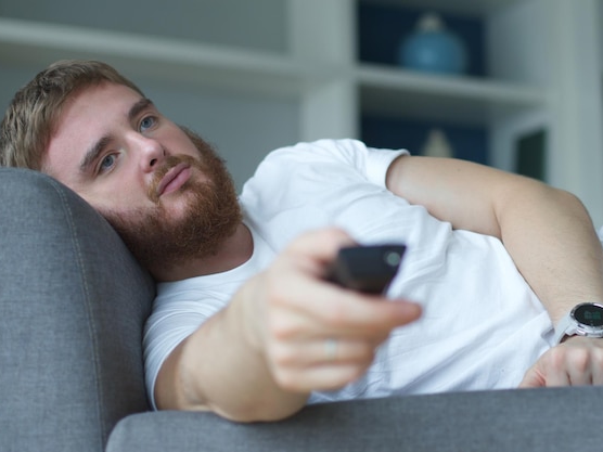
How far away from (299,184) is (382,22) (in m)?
2.27

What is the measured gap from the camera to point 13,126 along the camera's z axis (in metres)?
1.44

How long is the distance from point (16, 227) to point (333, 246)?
0.45m

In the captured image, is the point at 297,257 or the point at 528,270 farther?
the point at 528,270

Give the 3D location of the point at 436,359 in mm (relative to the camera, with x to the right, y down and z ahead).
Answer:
(177, 174, 1171)

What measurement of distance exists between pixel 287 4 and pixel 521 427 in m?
2.69

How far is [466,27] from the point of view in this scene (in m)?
3.77

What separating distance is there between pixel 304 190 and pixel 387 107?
202 centimetres

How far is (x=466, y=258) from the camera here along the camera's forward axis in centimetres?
133

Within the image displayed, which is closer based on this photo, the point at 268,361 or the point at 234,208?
the point at 268,361

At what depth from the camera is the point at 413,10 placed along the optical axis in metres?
3.65

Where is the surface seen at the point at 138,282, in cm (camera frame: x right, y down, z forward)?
(-22, 8, 119)

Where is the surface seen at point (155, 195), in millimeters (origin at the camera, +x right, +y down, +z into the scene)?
(-222, -46, 1357)

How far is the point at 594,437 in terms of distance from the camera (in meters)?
0.83

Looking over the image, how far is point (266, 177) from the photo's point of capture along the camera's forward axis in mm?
1553

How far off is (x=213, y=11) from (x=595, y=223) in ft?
5.17

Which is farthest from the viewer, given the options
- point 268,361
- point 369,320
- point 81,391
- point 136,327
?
point 136,327

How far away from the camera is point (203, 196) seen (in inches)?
54.6

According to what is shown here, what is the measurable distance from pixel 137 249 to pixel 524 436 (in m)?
0.64

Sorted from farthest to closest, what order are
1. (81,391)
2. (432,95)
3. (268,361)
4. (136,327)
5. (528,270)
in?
(432,95)
(528,270)
(136,327)
(81,391)
(268,361)

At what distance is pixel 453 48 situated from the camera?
3314 mm

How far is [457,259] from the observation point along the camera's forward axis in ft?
4.32

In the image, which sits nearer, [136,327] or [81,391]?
[81,391]
